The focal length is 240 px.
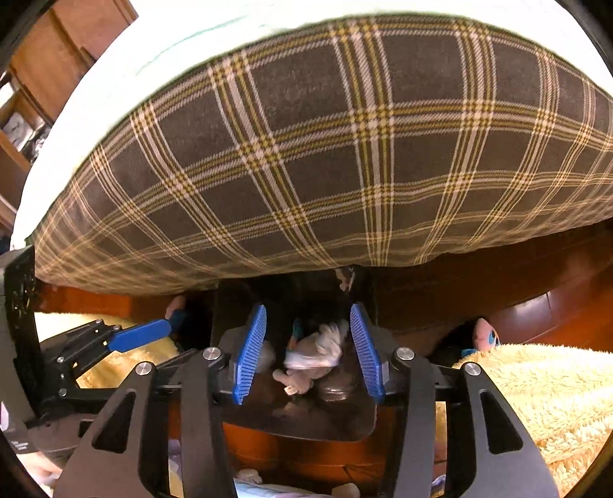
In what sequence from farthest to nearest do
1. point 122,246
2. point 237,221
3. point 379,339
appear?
point 122,246 > point 237,221 > point 379,339

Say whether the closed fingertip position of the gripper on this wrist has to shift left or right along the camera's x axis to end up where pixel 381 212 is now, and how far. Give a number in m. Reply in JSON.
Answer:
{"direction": "right", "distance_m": 0.035}

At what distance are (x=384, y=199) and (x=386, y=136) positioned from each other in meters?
0.032

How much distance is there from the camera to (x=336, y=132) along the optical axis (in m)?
0.072

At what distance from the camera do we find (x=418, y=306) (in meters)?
0.353

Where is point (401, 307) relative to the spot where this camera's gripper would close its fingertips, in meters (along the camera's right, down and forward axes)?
(0.156, 0.054, 0.229)

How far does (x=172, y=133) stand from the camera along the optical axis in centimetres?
6.9

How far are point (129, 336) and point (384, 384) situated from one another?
7.04 inches

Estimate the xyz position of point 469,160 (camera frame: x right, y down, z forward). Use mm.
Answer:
(68, -38, 75)

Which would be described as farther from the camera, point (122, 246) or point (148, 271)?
point (148, 271)

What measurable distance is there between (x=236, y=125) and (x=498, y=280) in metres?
0.478

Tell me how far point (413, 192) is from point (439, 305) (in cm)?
33.1

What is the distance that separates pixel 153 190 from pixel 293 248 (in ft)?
0.266

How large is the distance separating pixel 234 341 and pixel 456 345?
37.6 cm

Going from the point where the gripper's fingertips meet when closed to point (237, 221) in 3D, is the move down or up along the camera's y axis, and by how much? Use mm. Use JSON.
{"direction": "up", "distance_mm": 52}

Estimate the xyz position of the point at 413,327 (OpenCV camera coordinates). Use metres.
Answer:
(0.175, 0.123, 0.343)

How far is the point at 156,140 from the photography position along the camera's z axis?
7.1cm

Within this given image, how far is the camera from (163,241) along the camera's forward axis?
125 millimetres

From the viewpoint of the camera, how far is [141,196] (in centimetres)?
9.3

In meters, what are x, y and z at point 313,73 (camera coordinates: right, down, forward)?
(0.002, -0.052, 0.055)

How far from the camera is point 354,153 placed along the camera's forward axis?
78 millimetres

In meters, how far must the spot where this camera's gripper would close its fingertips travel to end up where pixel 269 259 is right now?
0.042

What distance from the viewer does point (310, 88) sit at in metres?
0.059

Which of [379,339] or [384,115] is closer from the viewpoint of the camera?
[384,115]

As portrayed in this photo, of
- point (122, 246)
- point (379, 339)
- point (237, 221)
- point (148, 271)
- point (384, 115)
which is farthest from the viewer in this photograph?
point (148, 271)

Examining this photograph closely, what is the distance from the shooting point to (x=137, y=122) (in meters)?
0.063

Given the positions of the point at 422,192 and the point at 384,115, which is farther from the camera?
the point at 422,192
